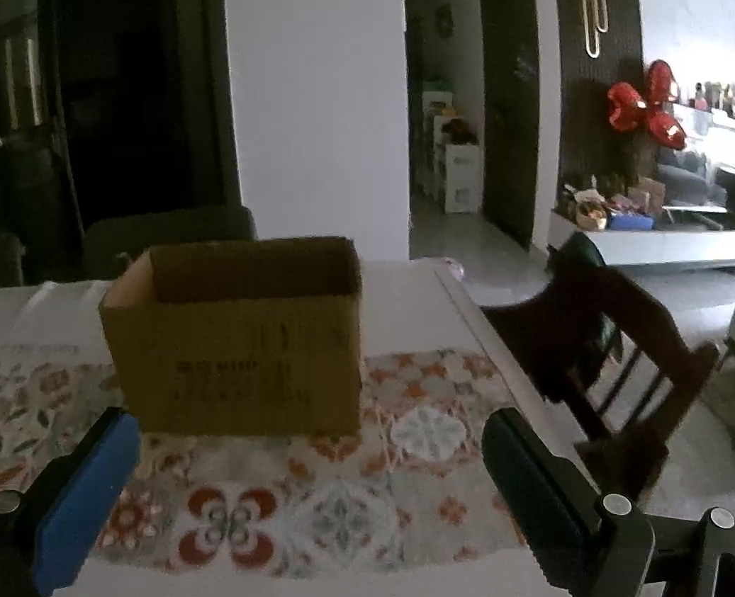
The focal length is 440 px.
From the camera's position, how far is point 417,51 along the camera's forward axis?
4.006 meters

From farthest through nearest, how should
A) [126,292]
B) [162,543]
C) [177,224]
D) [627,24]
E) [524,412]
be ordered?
[627,24] → [177,224] → [524,412] → [126,292] → [162,543]

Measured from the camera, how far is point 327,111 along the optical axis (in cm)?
135.3

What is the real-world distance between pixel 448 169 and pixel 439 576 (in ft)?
11.524

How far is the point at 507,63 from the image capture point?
2.761 m

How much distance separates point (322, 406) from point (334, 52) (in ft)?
4.138

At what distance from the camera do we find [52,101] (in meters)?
1.244

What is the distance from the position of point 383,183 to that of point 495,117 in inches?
83.53

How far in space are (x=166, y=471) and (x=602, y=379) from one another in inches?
25.87

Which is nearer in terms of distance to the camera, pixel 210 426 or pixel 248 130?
pixel 210 426

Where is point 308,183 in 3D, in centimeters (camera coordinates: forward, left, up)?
(145.7, 19.7, 39.4)

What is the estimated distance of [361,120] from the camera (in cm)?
138.6

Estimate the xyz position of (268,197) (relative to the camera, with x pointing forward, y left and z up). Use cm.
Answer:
(145.4, 33.6, 34.7)

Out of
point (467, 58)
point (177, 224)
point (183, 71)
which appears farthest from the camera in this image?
point (467, 58)

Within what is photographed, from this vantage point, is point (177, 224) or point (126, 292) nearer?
point (126, 292)

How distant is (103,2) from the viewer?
1147 mm

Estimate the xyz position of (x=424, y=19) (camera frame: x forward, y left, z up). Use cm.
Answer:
(384.3, -68.1, 286.0)

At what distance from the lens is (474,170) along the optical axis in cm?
347.9

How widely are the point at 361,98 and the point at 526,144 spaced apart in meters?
1.785

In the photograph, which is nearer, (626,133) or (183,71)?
(183,71)

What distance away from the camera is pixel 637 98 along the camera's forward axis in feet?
6.594

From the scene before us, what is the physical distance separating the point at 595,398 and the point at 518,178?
8.484ft

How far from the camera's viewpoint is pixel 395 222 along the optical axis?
1570mm
